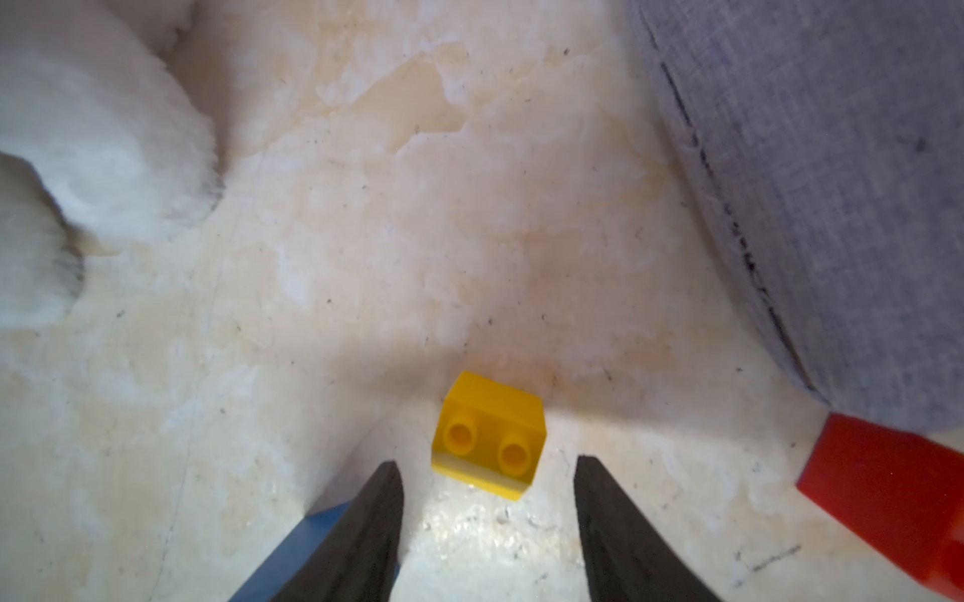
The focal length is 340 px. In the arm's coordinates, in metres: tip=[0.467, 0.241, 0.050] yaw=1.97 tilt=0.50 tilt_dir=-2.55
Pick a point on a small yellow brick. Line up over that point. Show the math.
Small yellow brick: at (488, 437)
Going straight down, the gripper lands at: (488, 479)
Offset right in the image ≈ 0.000 m
Offset up in the image ≈ 0.011 m
Image right, in the arm's axes = (cos(yaw), sin(yaw)) = (cos(1.97), sin(1.97)) = (-0.389, 0.921)
Image up, in the arm's axes = (-sin(yaw), cos(yaw)) = (-0.921, -0.389)
Move = offset right × image right + offset up × image up = 0.000 × (-0.389, 0.921) + 0.011 × (-0.921, -0.389) = (-0.010, -0.004) m
Target = tip + move = (0.467, 0.241) + (-0.010, -0.004) = (0.457, 0.237) m
Length of the move = √((-0.010)² + (-0.004)²) = 0.011 m
Already lined up (within 0.02 m)? 0.011 < 0.02, so yes
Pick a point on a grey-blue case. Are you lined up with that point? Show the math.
Grey-blue case: at (814, 181)
Going straight down, the gripper lands at: (488, 479)
Offset right in the image ≈ 0.081 m
Offset up in the image ≈ 0.077 m
Image right, in the arm's axes = (cos(yaw), sin(yaw)) = (cos(1.97), sin(1.97)) = (-0.389, 0.921)
Image up, in the arm's axes = (-sin(yaw), cos(yaw)) = (-0.921, -0.389)
Move = offset right × image right + offset up × image up = 0.081 × (-0.389, 0.921) + 0.077 × (-0.921, -0.389) = (-0.102, 0.045) m
Target = tip + move = (0.467, 0.241) + (-0.102, 0.045) = (0.365, 0.286) m
Length of the move = √((-0.102)² + 0.045²) = 0.111 m
Lined up (within 0.02 m)? 0.111 ≥ 0.02, so no
